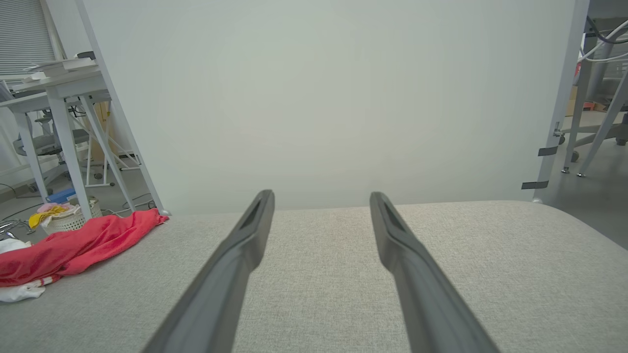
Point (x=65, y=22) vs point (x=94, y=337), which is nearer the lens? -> point (x=94, y=337)
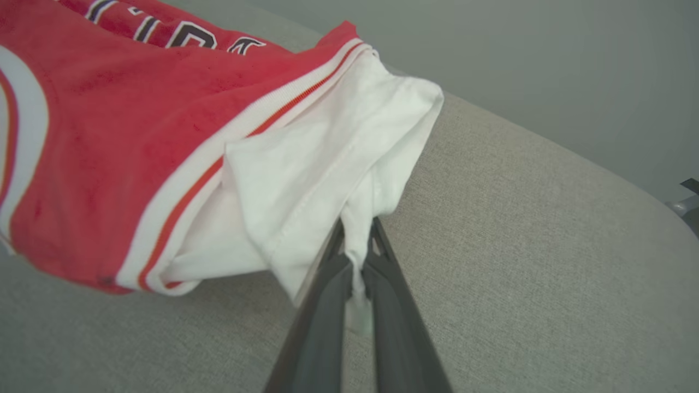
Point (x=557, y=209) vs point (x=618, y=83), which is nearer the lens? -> point (x=557, y=209)
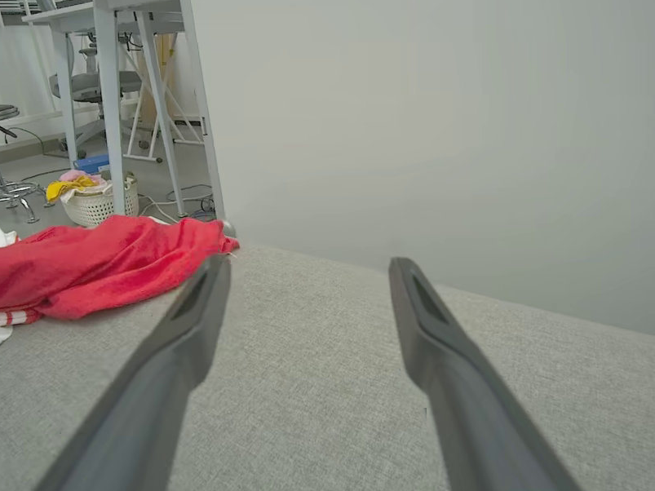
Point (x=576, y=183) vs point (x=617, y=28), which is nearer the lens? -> point (x=617, y=28)
